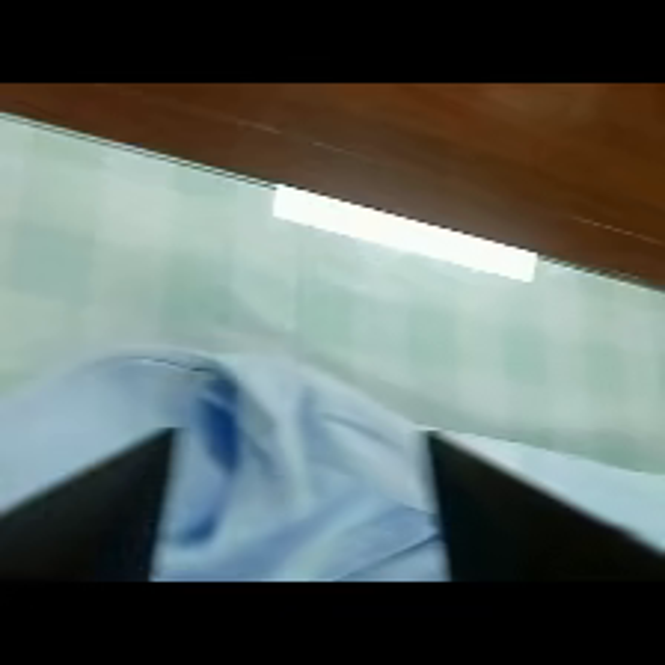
So how far away from us is the spot at column 331, row 399 in this picture (cm)? Digits only.
Answer: 40.1
Estimate the distance from the camera to the spot at column 414, row 372. I need it in cm. Digits only.
Answer: 43.5
Need depth of the spot at column 69, row 434 from the camera. I need it in cm. Digits only.
Answer: 33.0
How far is the spot at column 203, row 342 from me, looking through this camera (cm)? Digits only.
Answer: 37.8
The spot at column 167, row 170: more than 20 centimeters from the lens or not? Yes or no?
Answer: yes
At what distance from the camera does the spot at column 411, row 351 appear (cm)? Digits only.
Answer: 43.8
Distance of the spot at column 117, row 280 from the lens (cm)? Digits only.
Answer: 36.6
